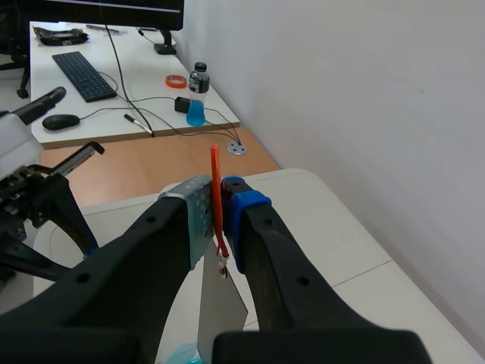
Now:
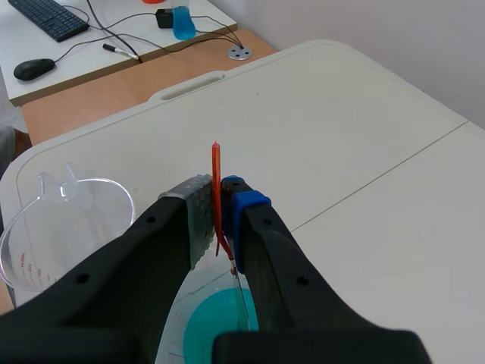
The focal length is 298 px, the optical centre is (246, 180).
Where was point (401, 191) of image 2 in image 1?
hidden
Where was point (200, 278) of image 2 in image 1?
[179, 347]
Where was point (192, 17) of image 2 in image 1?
[204, 109]
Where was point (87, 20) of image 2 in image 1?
[116, 89]
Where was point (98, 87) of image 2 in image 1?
[112, 150]
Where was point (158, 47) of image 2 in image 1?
[171, 127]
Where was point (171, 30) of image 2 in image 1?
[184, 115]
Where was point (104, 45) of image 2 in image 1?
[126, 115]
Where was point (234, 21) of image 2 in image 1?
[237, 119]
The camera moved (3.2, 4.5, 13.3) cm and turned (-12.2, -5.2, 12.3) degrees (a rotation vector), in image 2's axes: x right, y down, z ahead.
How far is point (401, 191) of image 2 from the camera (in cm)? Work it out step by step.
In image 1: hidden, so can't triangulate
Depth by eye: about 32.8 cm
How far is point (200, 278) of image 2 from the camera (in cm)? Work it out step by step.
In image 1: (179, 347)
Lens distortion: small
Corrected for the turn = (179, 347) rotated by (12.2, 5.2, -12.3) degrees = (238, 277)
Disparity in x = 238 - 200 = 38 px
Pixels from centre = 238 - 246 = -8 px
Depth = (focal length * move right - pixels from centre * move ahead) / disparity = (298 * 3.2 - (-8) * 13.3) / 38 = (953.6 - (-106.4)) / 38 = 1060 / 38 = 27.9 cm
